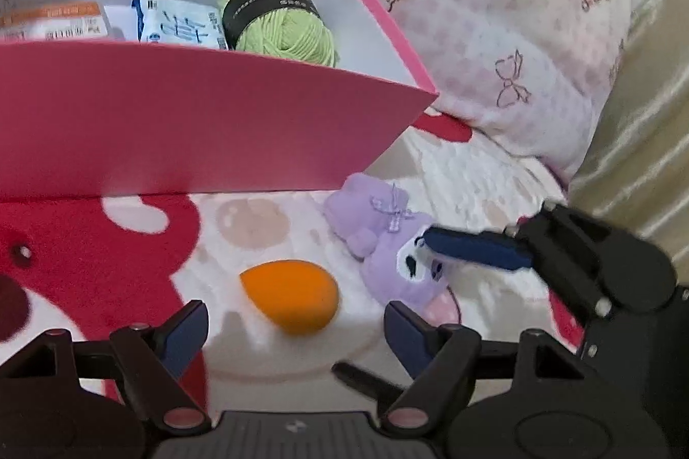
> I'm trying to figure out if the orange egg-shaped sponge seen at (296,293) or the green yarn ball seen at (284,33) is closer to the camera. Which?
The orange egg-shaped sponge.
